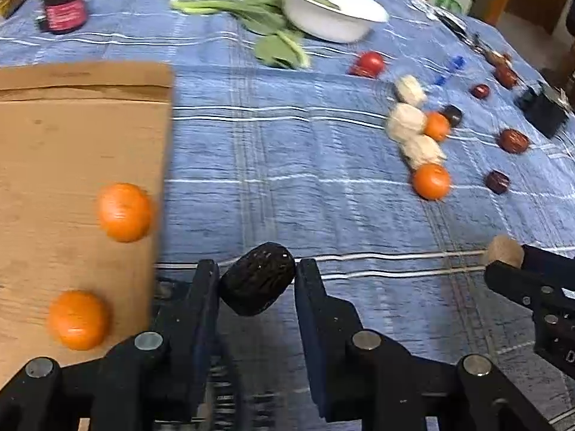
(1) Seen through the back of a slide of this image, which side holds the cardboard tray at x=21, y=107, left or right?
Solution: Right
(2) If you swept your gaze across the photo from one side edge to the other, which edge, right or left, should you start from to reach the cardboard tray at x=21, y=107 as late as possible?
Solution: Right
